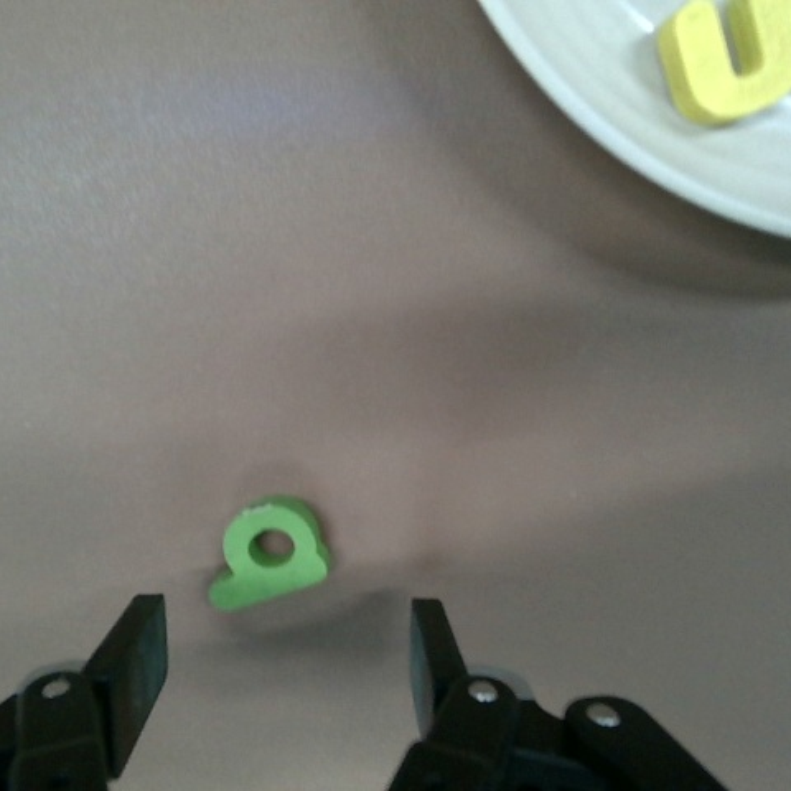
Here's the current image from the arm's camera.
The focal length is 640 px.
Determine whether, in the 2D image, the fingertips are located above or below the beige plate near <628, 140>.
below
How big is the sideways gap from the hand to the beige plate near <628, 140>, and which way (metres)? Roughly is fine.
0.06 right
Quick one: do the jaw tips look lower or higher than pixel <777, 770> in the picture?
higher
